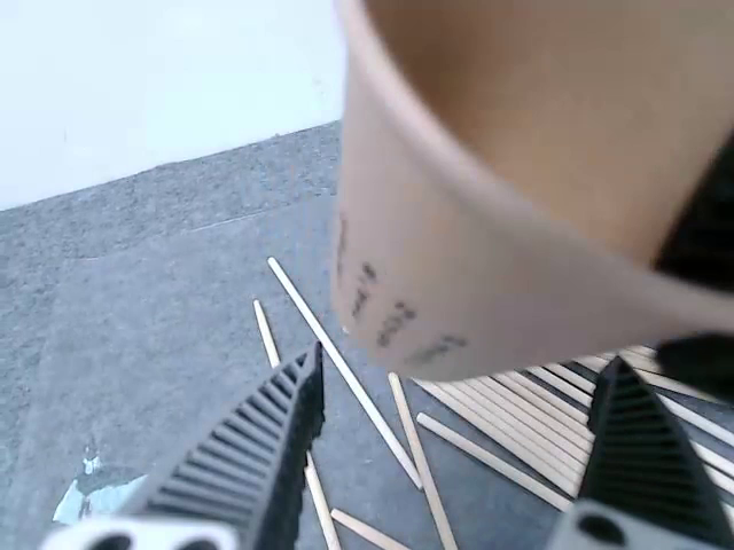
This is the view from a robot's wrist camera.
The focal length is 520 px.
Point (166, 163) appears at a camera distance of 14 in.
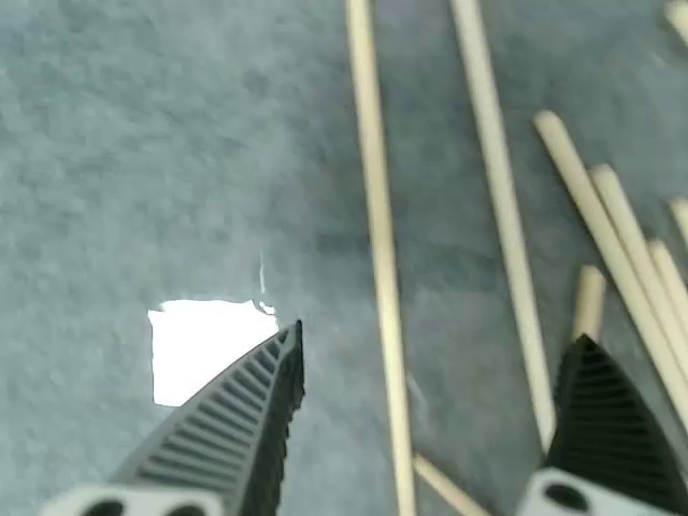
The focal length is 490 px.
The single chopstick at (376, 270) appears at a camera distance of 6 in.
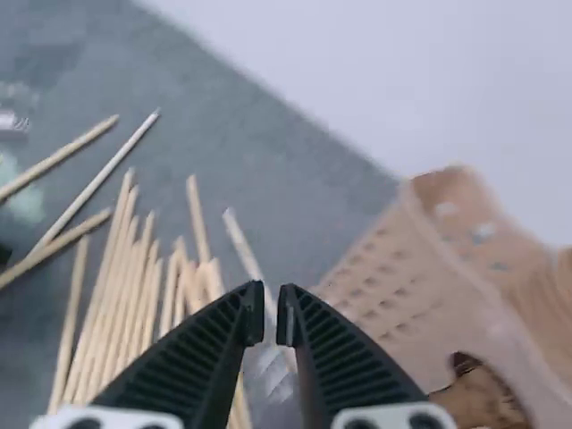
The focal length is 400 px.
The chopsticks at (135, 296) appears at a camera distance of 11 in.
